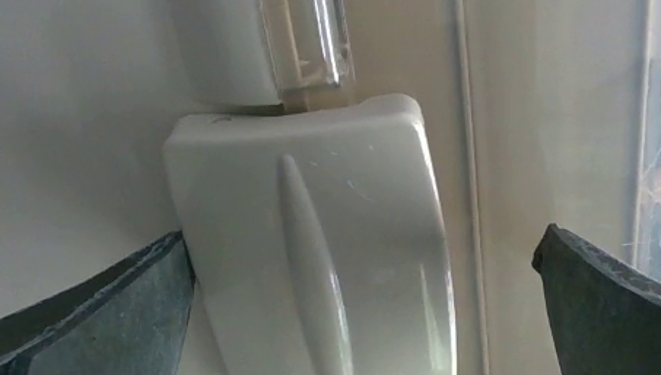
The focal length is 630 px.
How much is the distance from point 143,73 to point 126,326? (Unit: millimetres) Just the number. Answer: 60
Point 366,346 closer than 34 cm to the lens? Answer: Yes
